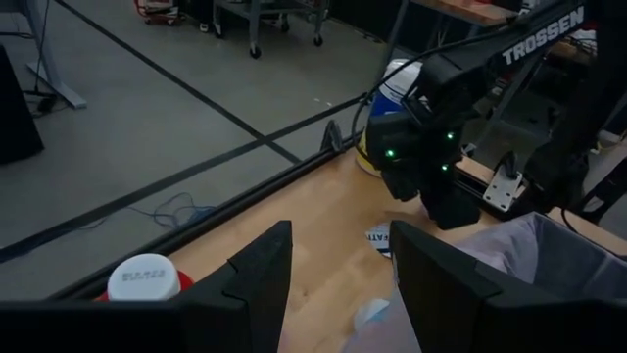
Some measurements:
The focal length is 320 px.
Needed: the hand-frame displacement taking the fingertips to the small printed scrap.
8.9 centimeters to the right, then 20.7 centimeters down, then 35.7 centimeters forward
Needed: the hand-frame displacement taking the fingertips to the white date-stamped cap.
11.7 centimeters to the left, then 7.0 centimeters down, then 6.7 centimeters forward
